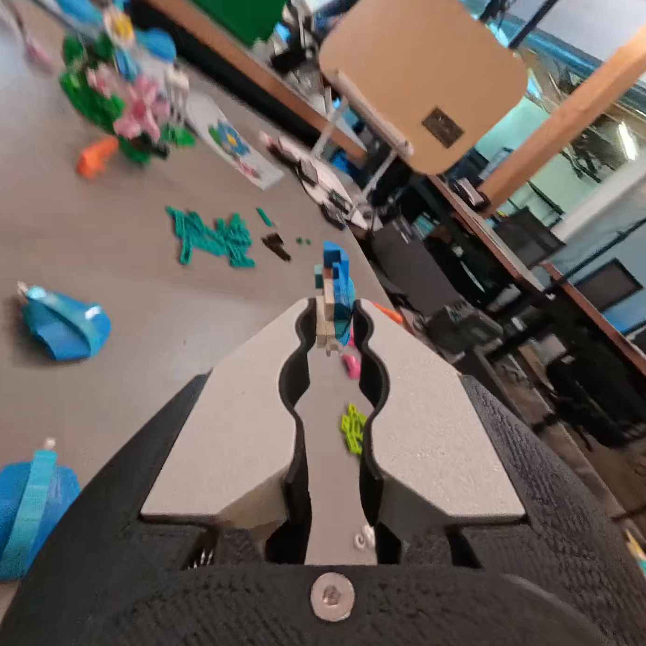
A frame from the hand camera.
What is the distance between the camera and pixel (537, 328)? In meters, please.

1.94

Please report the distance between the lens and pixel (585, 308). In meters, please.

1.47

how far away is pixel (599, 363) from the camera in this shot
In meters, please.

1.49

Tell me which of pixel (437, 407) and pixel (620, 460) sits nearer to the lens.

pixel (437, 407)

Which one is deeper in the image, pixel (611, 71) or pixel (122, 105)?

pixel (611, 71)

